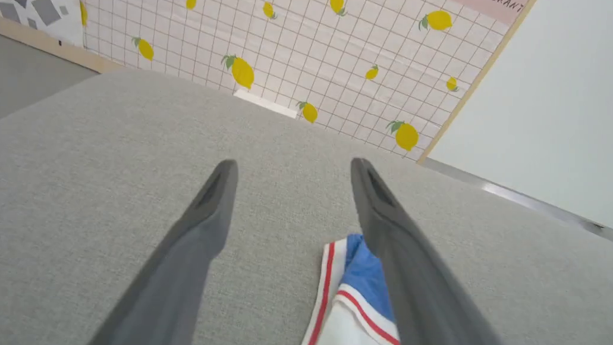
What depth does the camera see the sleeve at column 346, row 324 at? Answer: Around 200 mm
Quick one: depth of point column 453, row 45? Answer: Around 828 mm
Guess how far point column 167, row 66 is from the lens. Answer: Around 935 mm
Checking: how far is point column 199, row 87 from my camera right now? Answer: Around 452 mm
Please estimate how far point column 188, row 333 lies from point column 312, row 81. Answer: Around 923 mm
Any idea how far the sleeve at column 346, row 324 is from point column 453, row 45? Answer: Around 875 mm
